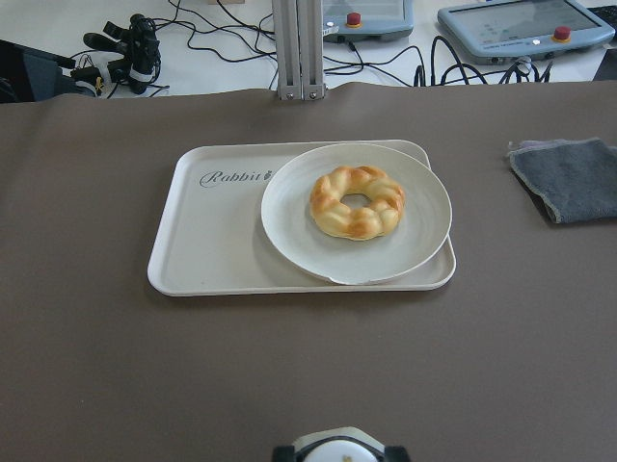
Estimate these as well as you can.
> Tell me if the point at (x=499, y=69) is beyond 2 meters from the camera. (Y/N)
N
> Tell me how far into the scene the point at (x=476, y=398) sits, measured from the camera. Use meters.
0.366
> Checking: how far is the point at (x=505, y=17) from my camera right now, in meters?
0.953
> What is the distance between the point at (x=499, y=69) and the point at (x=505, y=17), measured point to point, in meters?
0.174
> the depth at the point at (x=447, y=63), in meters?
0.893
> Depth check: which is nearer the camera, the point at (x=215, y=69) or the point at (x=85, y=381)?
point at (x=85, y=381)
